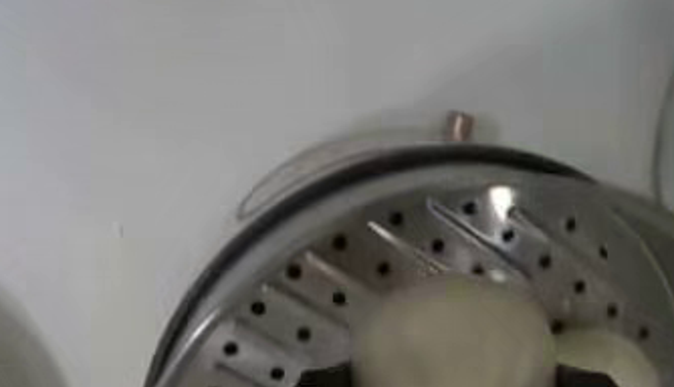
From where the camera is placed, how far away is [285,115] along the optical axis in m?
0.435

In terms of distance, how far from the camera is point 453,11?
1.430 feet

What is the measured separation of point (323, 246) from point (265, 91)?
0.161m

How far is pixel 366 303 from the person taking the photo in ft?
1.014

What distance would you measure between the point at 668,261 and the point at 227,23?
0.957 ft

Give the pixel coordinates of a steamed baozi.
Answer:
(451, 355)

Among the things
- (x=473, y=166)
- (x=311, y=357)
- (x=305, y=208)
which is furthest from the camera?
(x=311, y=357)

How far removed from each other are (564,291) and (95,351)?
0.995 ft

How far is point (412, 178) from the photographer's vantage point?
25.6cm

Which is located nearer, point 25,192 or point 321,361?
point 321,361

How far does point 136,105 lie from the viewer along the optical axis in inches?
16.68

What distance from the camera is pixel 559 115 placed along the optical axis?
0.456m

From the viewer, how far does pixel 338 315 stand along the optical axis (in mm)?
309

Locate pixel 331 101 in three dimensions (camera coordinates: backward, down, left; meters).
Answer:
(-0.437, -0.059, 0.002)

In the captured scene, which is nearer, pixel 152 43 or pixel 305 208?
pixel 305 208

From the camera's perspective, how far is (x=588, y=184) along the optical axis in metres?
0.235

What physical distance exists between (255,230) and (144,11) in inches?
7.83

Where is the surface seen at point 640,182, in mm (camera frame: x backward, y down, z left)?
(-471, -9, -227)
